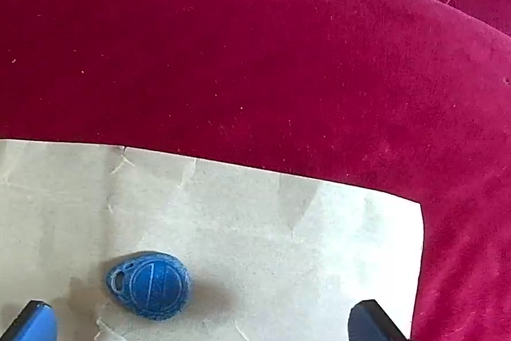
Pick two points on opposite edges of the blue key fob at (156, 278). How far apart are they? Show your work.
Real size ≈ 2.8 cm
Edge pixels: (127, 308), (177, 258)
Size in the image = √((177 − 127)² + (308 − 258)²) = 71 px
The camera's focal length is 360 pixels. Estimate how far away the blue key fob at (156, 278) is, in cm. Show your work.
Depth = focal length × real size / size in the image = 360 × 2.8 / 71 = 14.2 cm
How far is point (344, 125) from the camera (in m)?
0.163
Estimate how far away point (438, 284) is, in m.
0.156
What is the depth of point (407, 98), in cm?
17.0
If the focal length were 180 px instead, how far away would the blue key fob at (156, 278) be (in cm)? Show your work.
Depth = focal length × real size / size in the image = 180 × 2.8 / 71 = 7.1 cm
